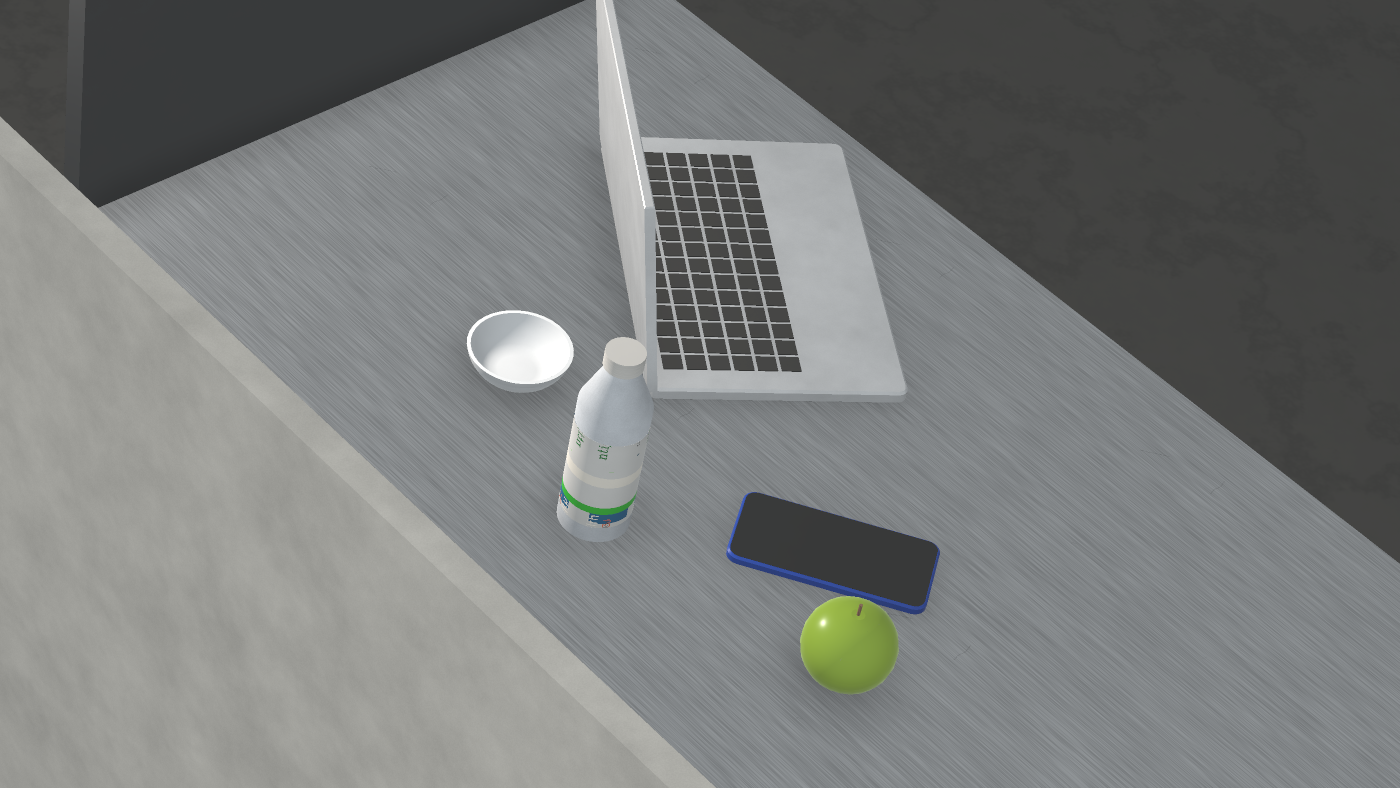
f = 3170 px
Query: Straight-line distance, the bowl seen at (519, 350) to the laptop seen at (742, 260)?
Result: ~0.22 m
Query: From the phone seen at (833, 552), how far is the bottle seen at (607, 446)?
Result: ~0.20 m
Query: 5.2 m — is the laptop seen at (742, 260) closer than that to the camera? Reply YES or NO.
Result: YES
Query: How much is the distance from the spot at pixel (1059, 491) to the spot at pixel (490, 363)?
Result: ~0.45 m
